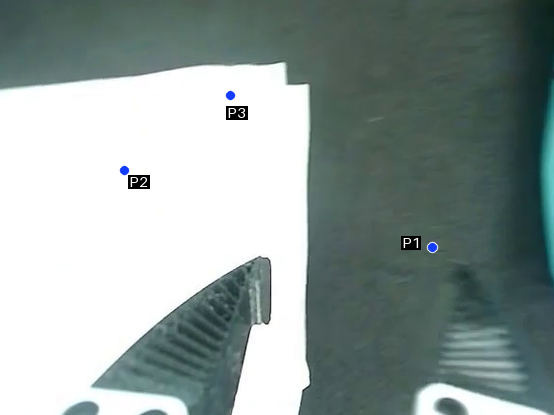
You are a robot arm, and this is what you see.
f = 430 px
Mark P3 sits 17.4 centimetres from the camera.
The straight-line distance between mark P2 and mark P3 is 5.4 centimetres.
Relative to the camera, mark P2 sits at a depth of 18.1 centimetres.
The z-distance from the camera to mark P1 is 18.3 centimetres.
